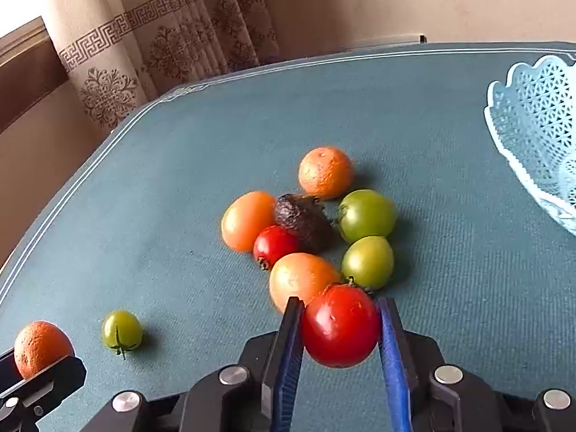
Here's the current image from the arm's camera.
**Using top-left origin pixel coordinates, which of the red tomato at (x=342, y=324) or the dark wrinkled fruit at (x=300, y=216) has the minimum vertical coordinate?**
The dark wrinkled fruit

**In the OpenGL convention, where the camera looks down the negative z axis, which object has a z value nearer to zero, the red tomato at (x=342, y=324) or the dark wrinkled fruit at (x=300, y=216)?**
The red tomato

